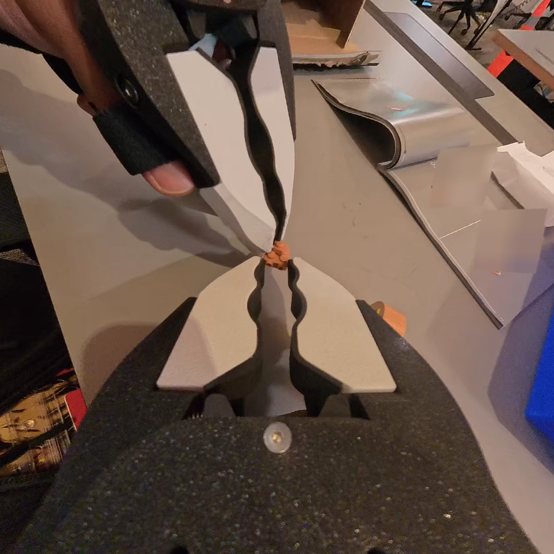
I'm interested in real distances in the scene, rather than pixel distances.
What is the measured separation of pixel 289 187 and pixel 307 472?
0.12 metres

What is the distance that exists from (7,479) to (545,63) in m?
1.99

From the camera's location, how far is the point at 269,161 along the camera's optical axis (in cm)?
12.0

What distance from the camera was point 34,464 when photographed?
0.396ft

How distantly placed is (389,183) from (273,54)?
0.19 metres

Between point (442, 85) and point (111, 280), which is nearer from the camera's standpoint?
point (111, 280)

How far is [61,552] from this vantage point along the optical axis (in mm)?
36

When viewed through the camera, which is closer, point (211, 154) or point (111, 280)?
point (211, 154)

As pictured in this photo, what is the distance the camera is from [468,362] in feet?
0.61

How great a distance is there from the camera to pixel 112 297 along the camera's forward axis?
14.3 centimetres

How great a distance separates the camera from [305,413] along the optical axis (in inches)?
5.65

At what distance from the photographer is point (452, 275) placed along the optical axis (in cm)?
22.1

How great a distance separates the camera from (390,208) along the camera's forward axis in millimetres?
237

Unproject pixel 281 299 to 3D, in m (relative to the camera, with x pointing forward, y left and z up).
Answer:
(0.169, -0.003, -0.017)

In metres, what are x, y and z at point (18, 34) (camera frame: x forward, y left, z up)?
(0.083, 0.092, 0.086)

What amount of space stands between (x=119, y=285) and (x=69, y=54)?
0.11m

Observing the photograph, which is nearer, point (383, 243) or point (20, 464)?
point (20, 464)
